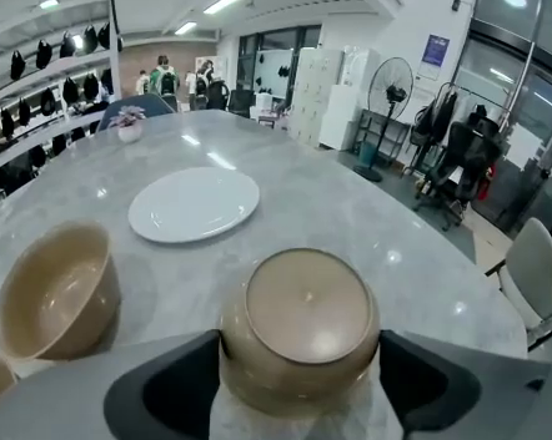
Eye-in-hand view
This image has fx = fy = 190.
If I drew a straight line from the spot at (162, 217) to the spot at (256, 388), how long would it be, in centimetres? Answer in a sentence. Taking depth into account, the spot at (162, 217) and the spot at (256, 388) are 19 centimetres apart.
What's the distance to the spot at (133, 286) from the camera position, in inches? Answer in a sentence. The spot at (133, 286) has a depth from the camera of 5 inches.
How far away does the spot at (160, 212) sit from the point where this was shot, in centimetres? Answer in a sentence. The spot at (160, 212) sits 20 centimetres from the camera.
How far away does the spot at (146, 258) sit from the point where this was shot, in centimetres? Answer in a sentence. From where the picture was taken, the spot at (146, 258) is about 16 centimetres away.
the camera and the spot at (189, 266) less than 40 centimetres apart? yes
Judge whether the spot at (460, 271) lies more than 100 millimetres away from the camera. yes
